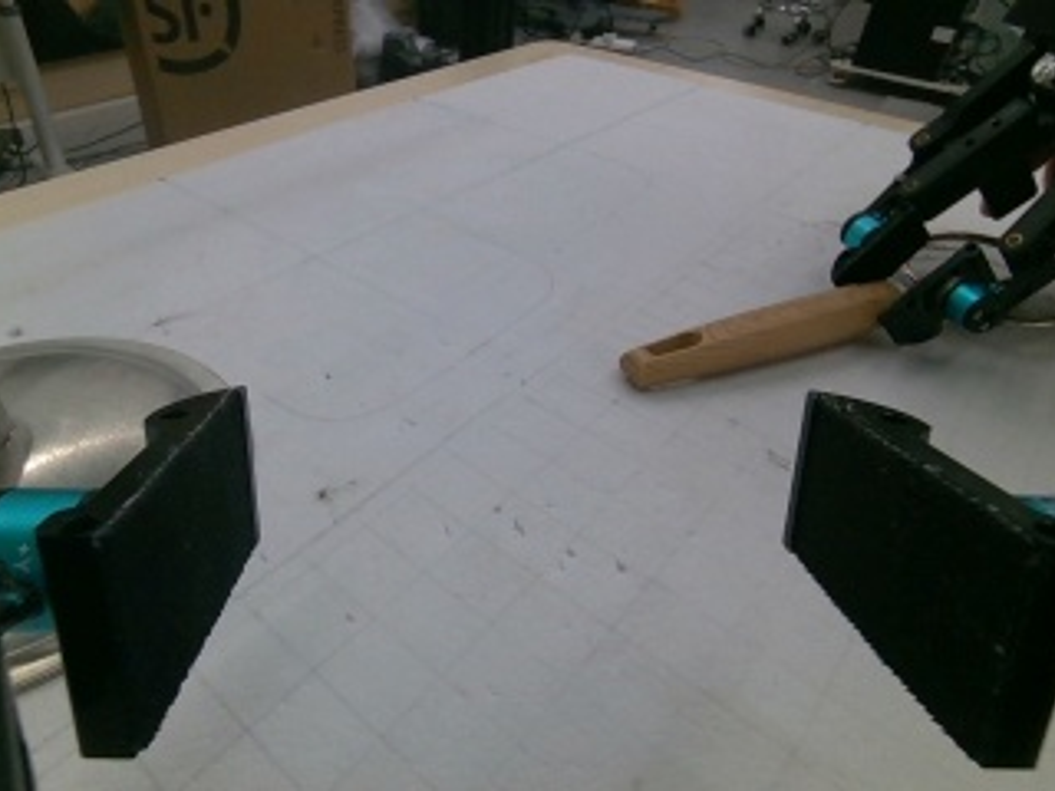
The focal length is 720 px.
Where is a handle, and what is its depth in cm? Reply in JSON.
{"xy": [759, 334], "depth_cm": 26.7}
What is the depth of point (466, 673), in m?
0.175
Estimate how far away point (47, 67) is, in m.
2.175
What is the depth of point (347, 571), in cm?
19.8
